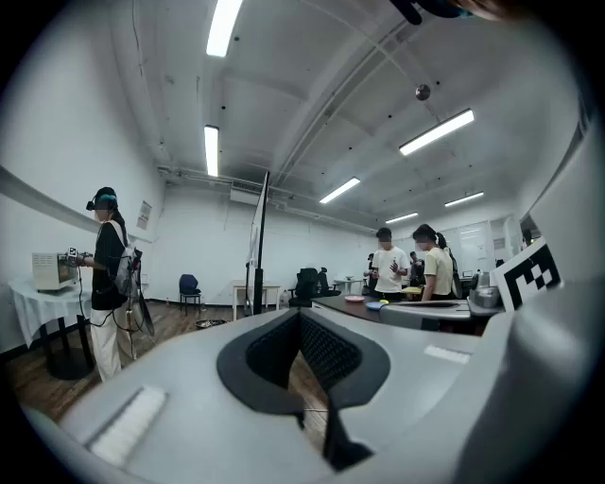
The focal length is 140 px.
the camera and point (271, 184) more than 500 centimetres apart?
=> no
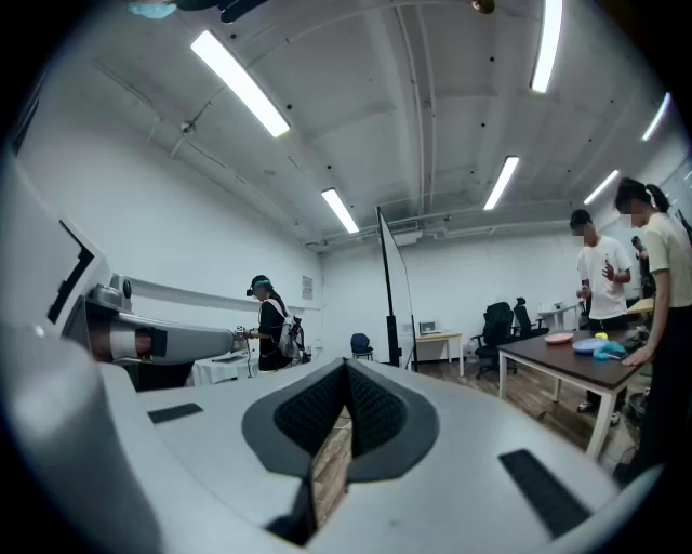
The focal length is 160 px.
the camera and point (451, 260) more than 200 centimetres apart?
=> yes
